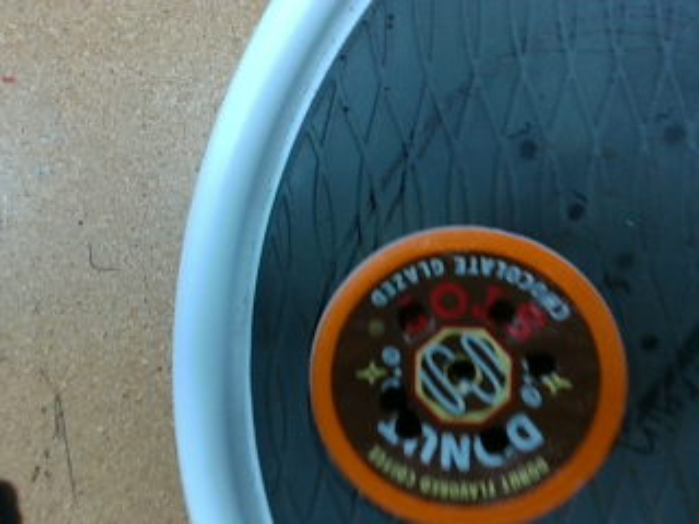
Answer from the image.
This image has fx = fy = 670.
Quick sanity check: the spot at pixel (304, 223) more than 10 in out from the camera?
No
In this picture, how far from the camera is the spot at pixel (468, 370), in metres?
0.112 m
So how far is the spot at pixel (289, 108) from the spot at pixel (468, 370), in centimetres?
6.9 cm
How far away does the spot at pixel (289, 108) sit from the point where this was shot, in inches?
5.7 in
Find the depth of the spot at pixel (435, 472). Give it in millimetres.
113 mm
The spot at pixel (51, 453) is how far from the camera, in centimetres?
36.2 cm
